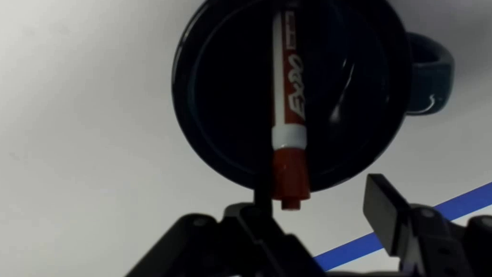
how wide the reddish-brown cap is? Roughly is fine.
approximately 16 mm

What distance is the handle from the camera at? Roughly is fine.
approximately 172 mm

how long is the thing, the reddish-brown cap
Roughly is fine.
approximately 29 mm

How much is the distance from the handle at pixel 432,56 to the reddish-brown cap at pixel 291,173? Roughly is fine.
approximately 92 mm

